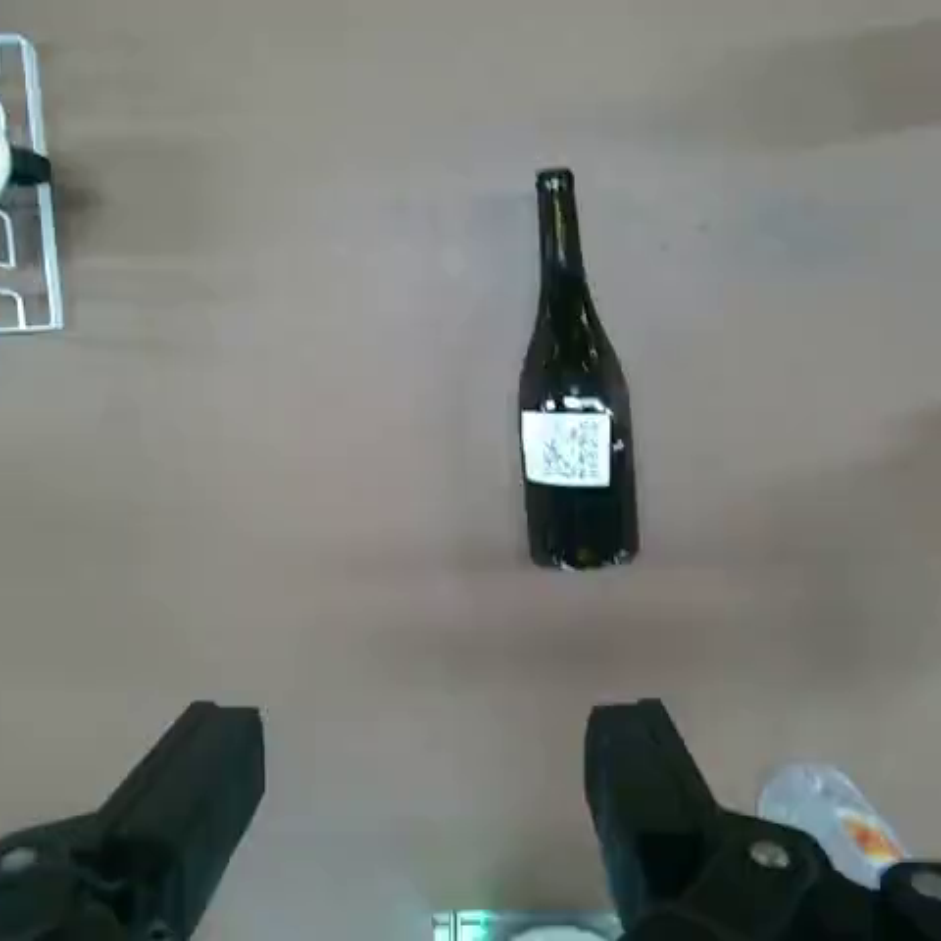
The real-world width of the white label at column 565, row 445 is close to 6.3cm.
